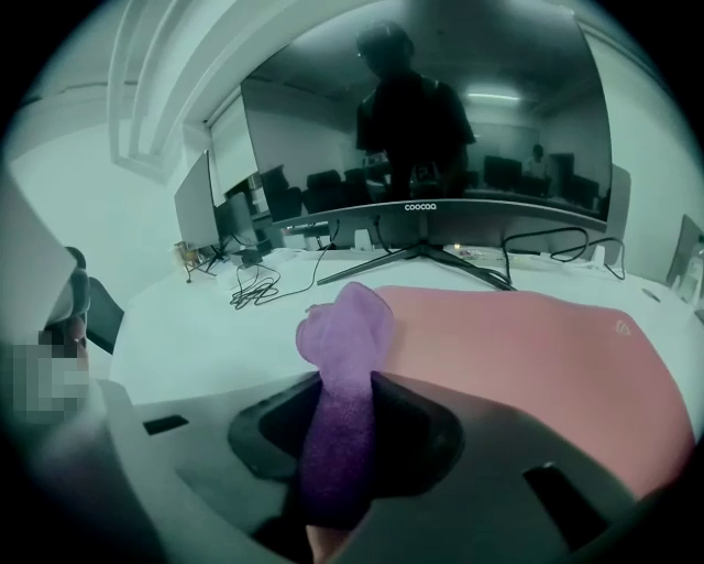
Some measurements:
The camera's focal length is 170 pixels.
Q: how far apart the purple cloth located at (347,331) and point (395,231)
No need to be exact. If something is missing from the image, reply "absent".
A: 32 cm
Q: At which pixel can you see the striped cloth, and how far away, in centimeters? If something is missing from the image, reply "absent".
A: absent
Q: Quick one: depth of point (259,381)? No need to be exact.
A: 13 cm
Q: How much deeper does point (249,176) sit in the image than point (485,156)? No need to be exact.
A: 64 cm
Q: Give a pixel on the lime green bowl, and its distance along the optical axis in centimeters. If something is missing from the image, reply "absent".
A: absent
